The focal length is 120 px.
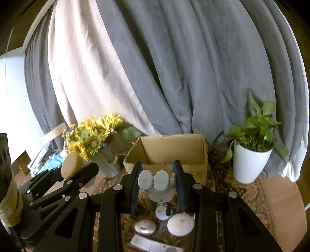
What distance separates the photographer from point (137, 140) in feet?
1.403

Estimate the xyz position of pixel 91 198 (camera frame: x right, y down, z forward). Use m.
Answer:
(-0.045, 0.045, 0.064)

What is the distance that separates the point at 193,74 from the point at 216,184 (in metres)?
0.361

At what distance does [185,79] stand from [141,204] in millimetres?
453

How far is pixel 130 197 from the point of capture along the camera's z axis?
6.8 centimetres

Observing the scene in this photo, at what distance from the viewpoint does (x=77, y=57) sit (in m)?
0.381

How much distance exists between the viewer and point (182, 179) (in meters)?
0.082

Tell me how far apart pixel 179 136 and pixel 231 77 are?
0.273 m

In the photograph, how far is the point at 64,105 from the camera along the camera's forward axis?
54.1cm

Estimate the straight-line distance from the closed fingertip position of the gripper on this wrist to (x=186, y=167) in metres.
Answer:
0.159

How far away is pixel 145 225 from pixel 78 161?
26.1 centimetres

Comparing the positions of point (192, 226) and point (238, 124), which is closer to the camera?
point (192, 226)

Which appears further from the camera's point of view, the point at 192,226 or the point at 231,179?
the point at 231,179

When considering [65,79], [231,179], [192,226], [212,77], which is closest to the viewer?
[192,226]

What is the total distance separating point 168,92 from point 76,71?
17.37 inches

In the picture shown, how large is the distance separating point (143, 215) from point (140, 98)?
1.384 ft

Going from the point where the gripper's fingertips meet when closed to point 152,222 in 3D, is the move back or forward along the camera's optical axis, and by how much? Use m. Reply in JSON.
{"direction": "forward", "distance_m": 0.137}

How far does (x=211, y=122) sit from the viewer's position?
37.7 cm

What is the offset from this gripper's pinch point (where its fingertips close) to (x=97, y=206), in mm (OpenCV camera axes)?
(-39, 11, -70)

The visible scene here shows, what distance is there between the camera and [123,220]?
295mm

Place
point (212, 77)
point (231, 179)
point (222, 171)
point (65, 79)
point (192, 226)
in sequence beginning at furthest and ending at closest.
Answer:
point (65, 79)
point (222, 171)
point (231, 179)
point (212, 77)
point (192, 226)

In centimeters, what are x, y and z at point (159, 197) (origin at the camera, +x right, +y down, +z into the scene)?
(0.3, 5.8, 9.7)

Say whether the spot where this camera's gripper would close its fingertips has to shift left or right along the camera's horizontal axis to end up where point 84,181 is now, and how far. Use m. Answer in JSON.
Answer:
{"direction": "left", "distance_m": 0.084}

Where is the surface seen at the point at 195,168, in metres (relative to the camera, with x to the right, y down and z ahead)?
(0.091, 0.083, 0.261)

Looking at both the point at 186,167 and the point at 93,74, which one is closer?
the point at 186,167

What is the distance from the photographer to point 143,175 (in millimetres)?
99

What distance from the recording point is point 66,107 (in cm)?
55.1
